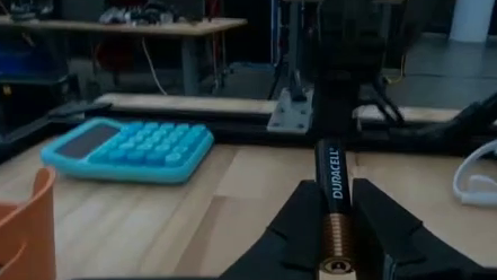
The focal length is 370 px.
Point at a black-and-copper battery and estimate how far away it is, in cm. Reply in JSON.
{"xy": [330, 167], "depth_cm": 10.7}
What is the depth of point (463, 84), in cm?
366.7
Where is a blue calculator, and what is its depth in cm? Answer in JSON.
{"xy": [148, 152], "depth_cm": 37.0}
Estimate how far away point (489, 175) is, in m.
0.382
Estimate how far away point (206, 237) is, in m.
0.286
